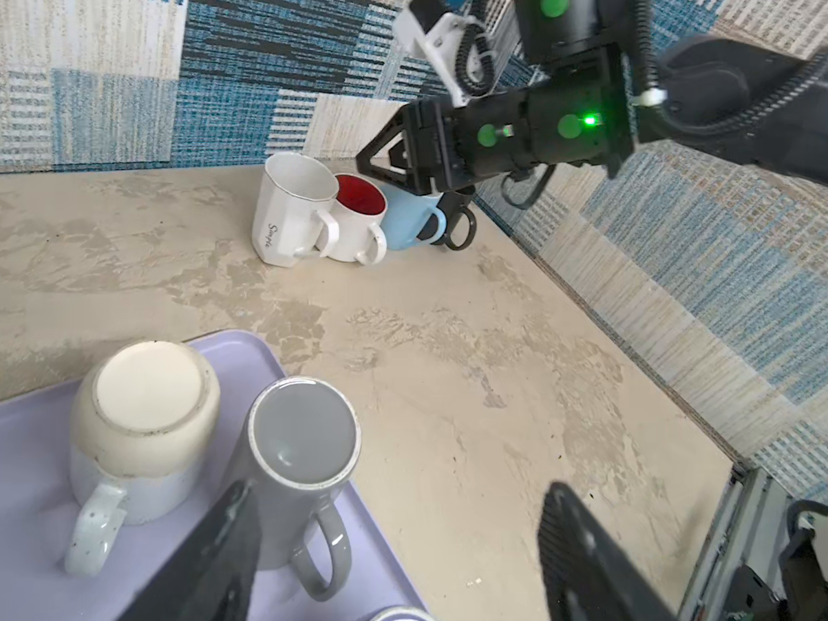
If I put my fingers on the left side of the tall grey mug @ <301, 431>, from the camera's view, are they between the tall grey mug @ <301, 431> and the cream mug @ <149, 410>? Answer: Yes
If this image were spun half a turn, would the gripper appear right of the tall grey mug @ <301, 431>? Answer: No
Were the cream mug @ <149, 410> exchanged with an item placed at the very middle of the picture, in which direction, left or right, would the cream mug @ <149, 410> be carried? Answer: Right
